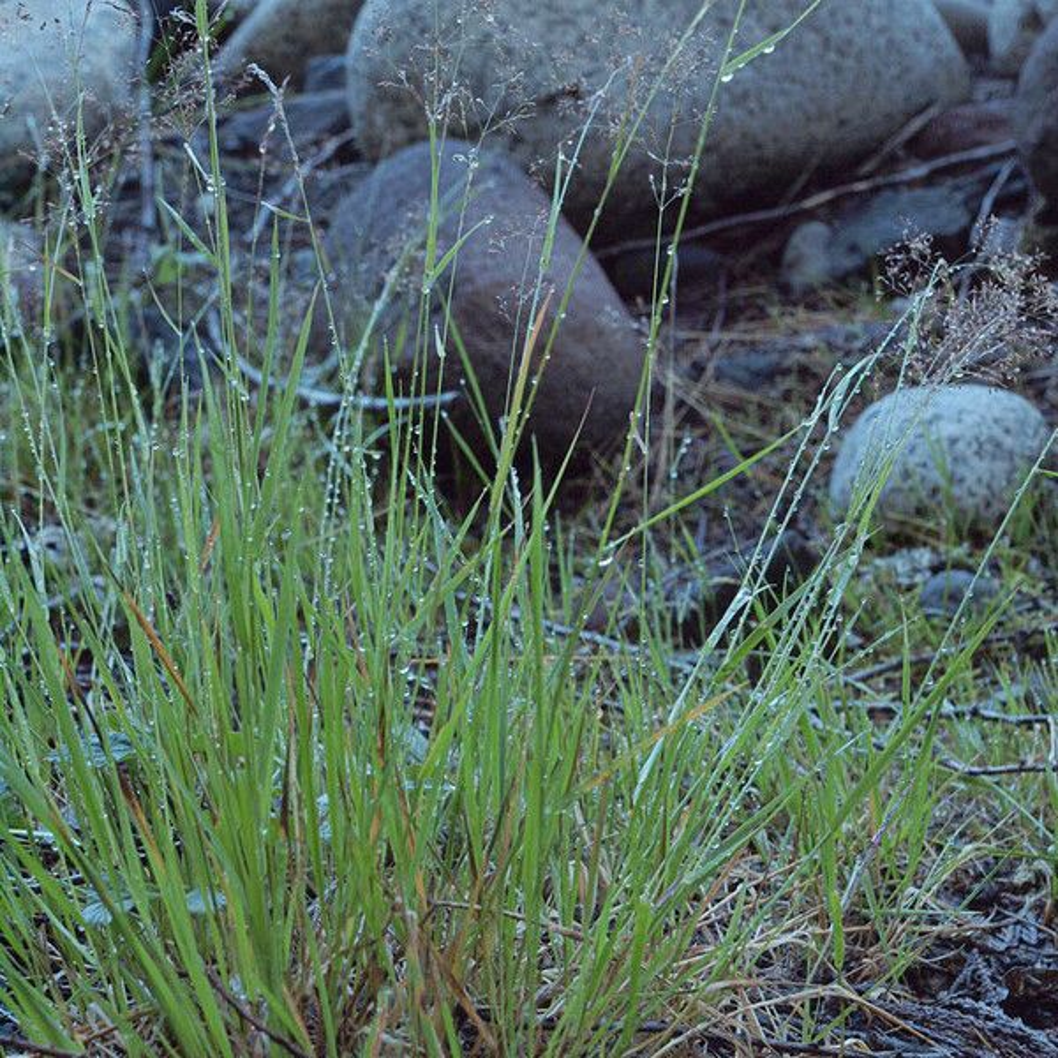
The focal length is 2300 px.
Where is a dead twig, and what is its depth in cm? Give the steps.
Location: (822, 198)
Edge pixels: (600, 258), (1013, 145)
Span in pixels = sqrt((1013 - 600)**2 + (258 - 145)**2) = 428 px
Real span ~ 29.3 cm
Depth = focal length * real span / span in pixels = 2300 * 29.3 / 428 = 157.5 cm
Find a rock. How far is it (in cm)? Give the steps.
Location: (492, 290)
Edge pixels: (372, 173), (626, 417)
Span in pixels = sqrt((626 - 372)**2 + (417 - 173)**2) = 352 px
Real span ~ 20.1 cm
Depth = focal length * real span / span in pixels = 2300 * 20.1 / 352 = 131.3 cm
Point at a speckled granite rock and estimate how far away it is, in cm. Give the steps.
Location: (942, 454)
Edge pixels: (831, 473), (1050, 434)
Span in pixels = sqrt((1050 - 831)**2 + (473 - 434)**2) = 222 px
Real span ~ 12.0 cm
Depth = focal length * real span / span in pixels = 2300 * 12.0 / 222 = 124.3 cm
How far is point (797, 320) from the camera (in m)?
1.472
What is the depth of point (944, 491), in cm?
123.9
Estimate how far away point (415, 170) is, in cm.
136.7
